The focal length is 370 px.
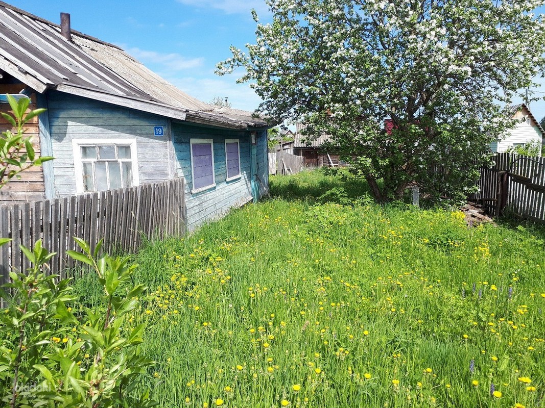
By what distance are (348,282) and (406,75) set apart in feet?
21.9

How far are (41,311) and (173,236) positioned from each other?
5.50 metres

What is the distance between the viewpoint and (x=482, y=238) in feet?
22.7

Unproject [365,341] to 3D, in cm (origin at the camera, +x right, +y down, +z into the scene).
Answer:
(84, 125, 337)

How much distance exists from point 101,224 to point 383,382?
4.27 m

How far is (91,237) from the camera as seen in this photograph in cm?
517

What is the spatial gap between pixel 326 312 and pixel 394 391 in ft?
4.18

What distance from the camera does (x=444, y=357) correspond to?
321 centimetres

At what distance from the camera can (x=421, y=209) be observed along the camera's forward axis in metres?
9.73

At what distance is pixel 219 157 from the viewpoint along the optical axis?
10.1 meters

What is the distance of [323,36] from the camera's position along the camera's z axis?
10.7 metres

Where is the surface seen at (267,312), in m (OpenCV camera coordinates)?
(-0.05, 1.15, 3.92)

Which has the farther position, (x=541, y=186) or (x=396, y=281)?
(x=541, y=186)

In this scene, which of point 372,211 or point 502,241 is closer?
point 502,241

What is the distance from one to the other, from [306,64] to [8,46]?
701 cm

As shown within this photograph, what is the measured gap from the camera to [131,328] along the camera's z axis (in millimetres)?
3449

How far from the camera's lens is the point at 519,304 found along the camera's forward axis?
4195 millimetres

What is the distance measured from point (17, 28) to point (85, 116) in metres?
3.09

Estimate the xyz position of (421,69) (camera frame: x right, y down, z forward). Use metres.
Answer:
(3.63, -3.28, 9.05)

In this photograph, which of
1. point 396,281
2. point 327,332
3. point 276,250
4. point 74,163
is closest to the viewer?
point 327,332

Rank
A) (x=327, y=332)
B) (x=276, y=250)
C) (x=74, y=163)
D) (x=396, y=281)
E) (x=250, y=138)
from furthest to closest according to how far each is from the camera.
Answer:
(x=250, y=138), (x=74, y=163), (x=276, y=250), (x=396, y=281), (x=327, y=332)

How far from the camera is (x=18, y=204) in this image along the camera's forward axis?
4.18 meters
